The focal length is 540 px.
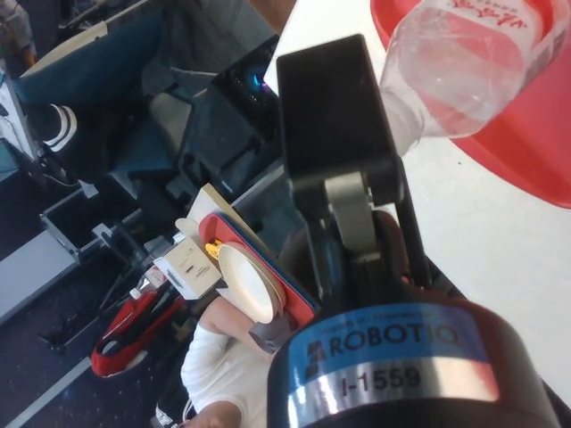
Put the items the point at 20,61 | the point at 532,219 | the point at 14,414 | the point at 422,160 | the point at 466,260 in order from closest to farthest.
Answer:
the point at 532,219
the point at 422,160
the point at 466,260
the point at 20,61
the point at 14,414

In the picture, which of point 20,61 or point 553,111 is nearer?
point 553,111

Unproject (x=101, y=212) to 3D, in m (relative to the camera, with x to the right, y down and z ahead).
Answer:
(-1.484, -0.088, 4.346)

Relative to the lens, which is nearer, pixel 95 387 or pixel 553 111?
pixel 553 111

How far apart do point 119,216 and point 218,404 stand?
2932mm

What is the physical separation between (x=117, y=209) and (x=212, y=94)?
3137mm

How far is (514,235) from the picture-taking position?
0.561 metres

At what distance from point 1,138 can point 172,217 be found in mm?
995

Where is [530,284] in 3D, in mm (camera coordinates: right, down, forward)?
(263, 66, 592)

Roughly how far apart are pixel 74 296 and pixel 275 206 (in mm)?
2384

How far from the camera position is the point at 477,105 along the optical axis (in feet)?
0.861

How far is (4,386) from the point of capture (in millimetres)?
4114

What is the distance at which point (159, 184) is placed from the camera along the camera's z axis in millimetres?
2744

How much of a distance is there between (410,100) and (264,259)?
3.306 feet

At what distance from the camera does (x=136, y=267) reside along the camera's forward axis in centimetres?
322.7

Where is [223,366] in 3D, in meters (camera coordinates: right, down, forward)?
(-0.218, 0.489, 1.853)

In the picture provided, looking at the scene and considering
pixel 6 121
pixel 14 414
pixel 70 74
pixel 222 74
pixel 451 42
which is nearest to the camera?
pixel 451 42

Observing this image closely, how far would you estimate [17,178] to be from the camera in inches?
166.66

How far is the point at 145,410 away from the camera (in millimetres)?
4455

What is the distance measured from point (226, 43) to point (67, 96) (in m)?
0.662

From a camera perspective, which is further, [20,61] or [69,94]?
[20,61]

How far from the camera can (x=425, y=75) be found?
0.850ft

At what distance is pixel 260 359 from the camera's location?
1.857 m
